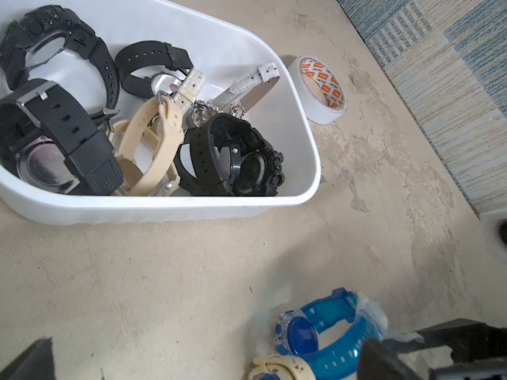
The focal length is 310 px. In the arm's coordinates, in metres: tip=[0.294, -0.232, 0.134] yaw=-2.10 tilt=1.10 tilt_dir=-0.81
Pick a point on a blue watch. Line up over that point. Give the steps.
Blue watch: pixel (332, 362)
Where the gripper would land: (113, 367)
Gap right in the picture ≈ 0.124 m
Gap up in the picture ≈ 0.003 m
Picture right, in the arm's axes = (cos(yaw), sin(yaw)) = (cos(-2.10), sin(-2.10)) = (-0.505, -0.863)
Picture up, in the arm's axes = (-sin(yaw), cos(yaw)) = (0.863, -0.505)
Move = gap right × picture right + gap up × picture up = 0.124 × (-0.505, -0.863) + 0.003 × (0.863, -0.505) = (-0.060, -0.109) m
Target = tip + move = (0.294, -0.232) + (-0.060, -0.109) = (0.234, -0.341) m
Length of the move = √((-0.060)² + (-0.109)²) = 0.124 m
Lined up before the move (within 0.02 m)? 0.124 ≥ 0.02, so no
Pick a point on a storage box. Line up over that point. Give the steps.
Storage box: pixel (128, 15)
Where the gripper would land: (113, 367)
Gap right in the picture ≈ -0.037 m, ignoring height (the point only appears right of the landing spot because of the viewpoint)
Gap up in the picture ≈ 0.222 m
Picture right, in the arm's axes = (cos(yaw), sin(yaw)) = (cos(-2.10), sin(-2.10)) = (-0.505, -0.863)
Picture up, in the arm's axes = (-sin(yaw), cos(yaw)) = (0.863, -0.505)
Move = gap right × picture right + gap up × picture up = -0.037 × (-0.505, -0.863) + 0.222 × (0.863, -0.505) = (0.210, -0.080) m
Target = tip + move = (0.294, -0.232) + (0.210, -0.080) = (0.504, -0.312) m
Length of the move = √(0.210² + (-0.080)²) = 0.225 m
Lined up before the move (within 0.02 m)? 0.225 ≥ 0.02, so no
